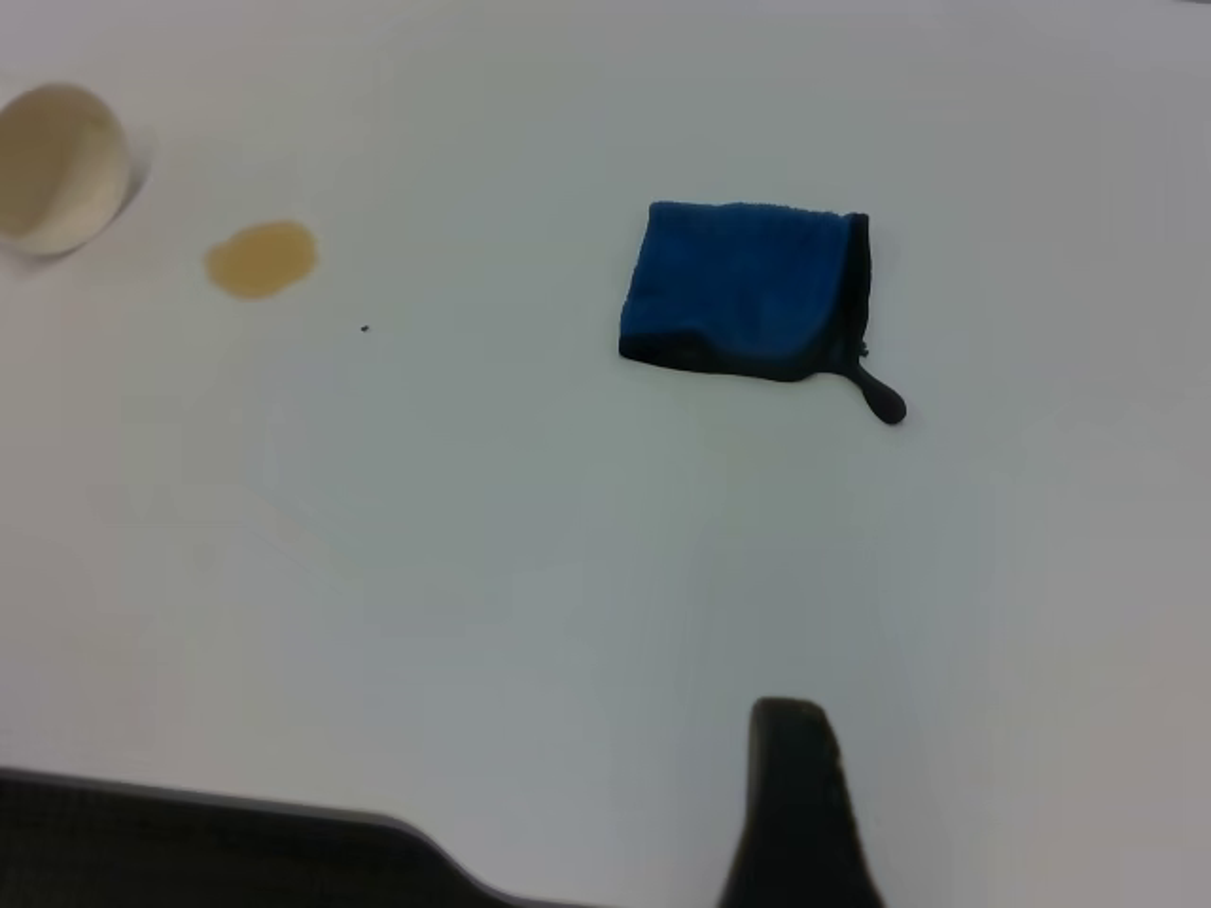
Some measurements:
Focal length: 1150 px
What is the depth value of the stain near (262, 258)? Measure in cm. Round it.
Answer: 62 cm
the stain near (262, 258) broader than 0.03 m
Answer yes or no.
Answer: yes
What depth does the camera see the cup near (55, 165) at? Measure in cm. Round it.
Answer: 64 cm
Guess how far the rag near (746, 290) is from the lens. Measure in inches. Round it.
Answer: 23 in
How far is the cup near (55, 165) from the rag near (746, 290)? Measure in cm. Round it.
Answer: 38 cm
